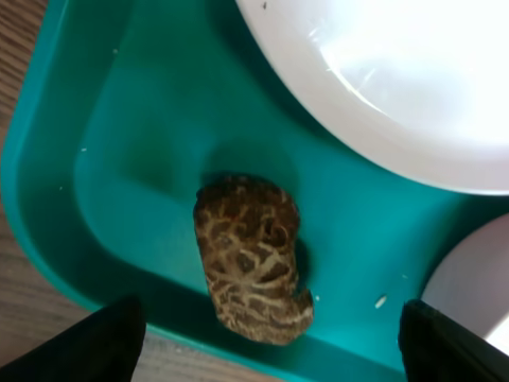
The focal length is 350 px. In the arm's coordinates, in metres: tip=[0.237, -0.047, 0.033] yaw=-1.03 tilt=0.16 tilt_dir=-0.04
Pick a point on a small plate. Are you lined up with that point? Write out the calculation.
Small plate: at (457, 86)
Where the gripper would land: (266, 282)
Gap right in the image ≈ 0.066 m
Gap up in the image ≈ 0.061 m
Image right, in the arm's axes = (cos(yaw), sin(yaw)) = (cos(-1.03), sin(-1.03)) = (0.515, -0.857)
Image up, in the arm's axes = (-sin(yaw), cos(yaw)) = (0.857, 0.515)
Move = gap right × image right + gap up × image up = 0.066 × (0.515, -0.857) + 0.061 × (0.857, 0.515) = (0.086, -0.025) m
New position = tip + move = (0.237, -0.047) + (0.086, -0.025) = (0.323, -0.072) m
Distance to move = √(0.086² + (-0.025)²) = 0.090 m
Lined up (within 0.02 m)? 0.090 ≥ 0.02, so no
